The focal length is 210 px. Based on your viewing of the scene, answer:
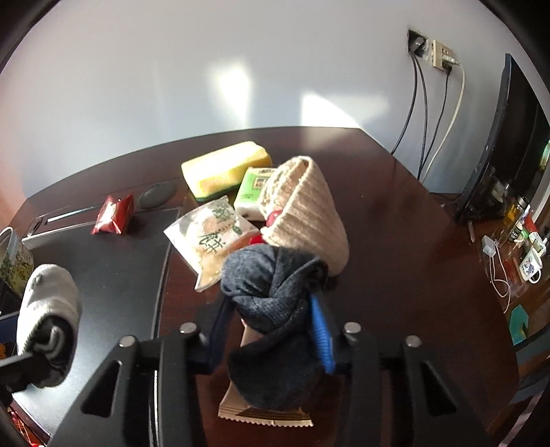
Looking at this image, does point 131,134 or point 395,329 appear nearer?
point 395,329

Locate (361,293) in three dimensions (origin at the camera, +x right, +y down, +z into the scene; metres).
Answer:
(0.075, 0.048, 0.155)

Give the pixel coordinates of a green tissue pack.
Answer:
(254,193)

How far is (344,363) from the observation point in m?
0.061

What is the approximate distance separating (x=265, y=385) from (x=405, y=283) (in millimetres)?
150

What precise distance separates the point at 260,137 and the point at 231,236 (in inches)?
11.41

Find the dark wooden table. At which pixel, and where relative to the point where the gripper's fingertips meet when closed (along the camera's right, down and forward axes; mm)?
(395, 241), offset (131, -30, 62)

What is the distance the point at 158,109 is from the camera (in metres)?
0.350

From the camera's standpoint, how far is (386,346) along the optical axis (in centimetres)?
6.6

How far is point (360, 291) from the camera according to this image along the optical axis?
15.7 centimetres

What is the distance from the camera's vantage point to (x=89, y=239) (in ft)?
0.689

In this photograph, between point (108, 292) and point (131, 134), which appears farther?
point (131, 134)

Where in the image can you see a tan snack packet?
(265, 409)

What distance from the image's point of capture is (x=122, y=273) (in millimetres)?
175

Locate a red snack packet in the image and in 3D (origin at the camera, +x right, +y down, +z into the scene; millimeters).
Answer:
[113, 213], at (-180, -24, 196)

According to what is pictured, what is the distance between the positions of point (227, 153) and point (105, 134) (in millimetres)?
380

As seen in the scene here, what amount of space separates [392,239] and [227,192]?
19.7cm

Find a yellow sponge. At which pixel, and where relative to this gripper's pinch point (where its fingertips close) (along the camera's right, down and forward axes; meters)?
(227, 169), offset (-0.050, -0.113, 0.106)

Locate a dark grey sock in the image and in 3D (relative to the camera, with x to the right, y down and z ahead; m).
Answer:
[275, 303], at (0.003, 0.032, 0.095)

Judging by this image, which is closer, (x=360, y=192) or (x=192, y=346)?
(x=192, y=346)

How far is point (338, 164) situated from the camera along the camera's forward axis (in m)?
0.299

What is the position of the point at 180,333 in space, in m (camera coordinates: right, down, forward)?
(-0.035, 0.039, 0.071)

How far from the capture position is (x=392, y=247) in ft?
0.612
